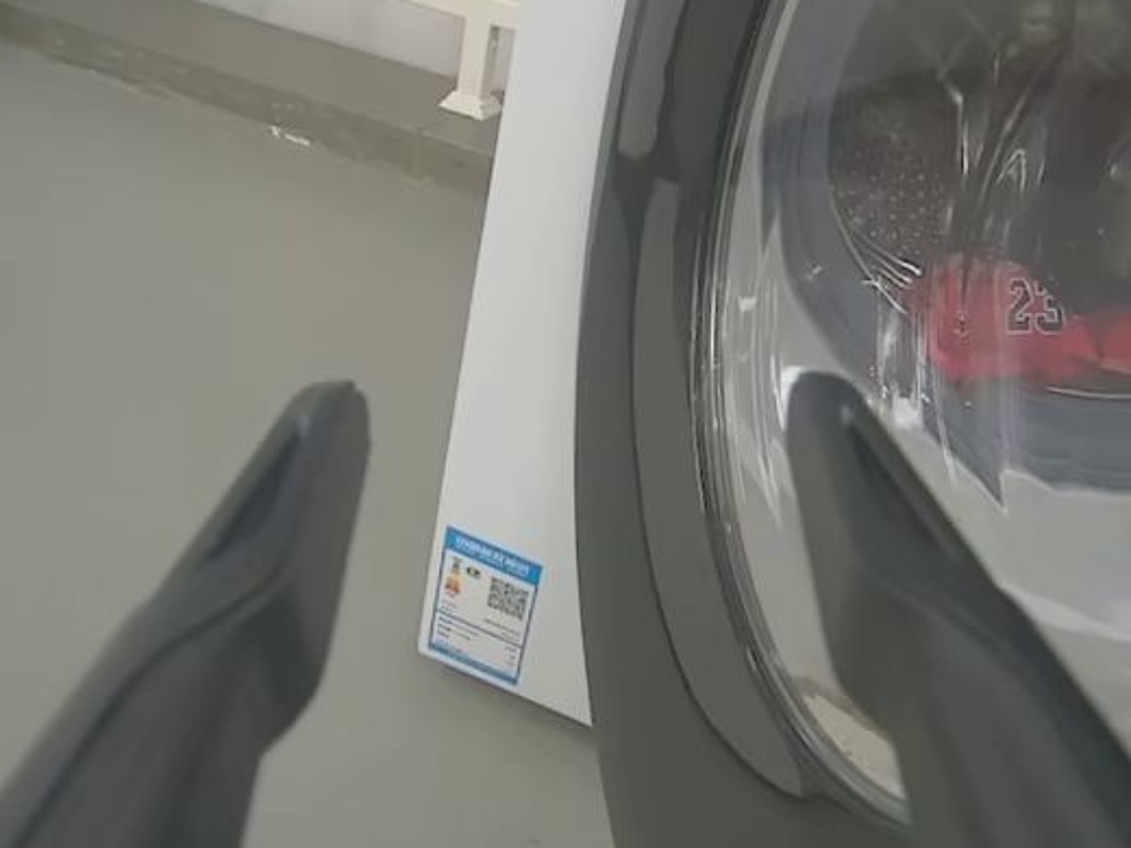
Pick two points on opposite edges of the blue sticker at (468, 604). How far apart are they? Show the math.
Real size ≈ 7.3 cm
Endpoints: (430, 597), (532, 618)
Size in pixels = √((532 - 430)² + (618 - 597)²) = 104 px
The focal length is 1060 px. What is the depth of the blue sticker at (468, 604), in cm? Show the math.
Distance from the camera = focal length × real size / size in pixels = 1060 × 7.3 / 104 = 74.4 cm
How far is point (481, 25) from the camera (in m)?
1.411
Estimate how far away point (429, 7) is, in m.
1.432
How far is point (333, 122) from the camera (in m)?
1.448
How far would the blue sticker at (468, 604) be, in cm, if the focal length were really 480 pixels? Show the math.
Distance from the camera = focal length × real size / size in pixels = 480 × 7.3 / 104 = 33.7 cm
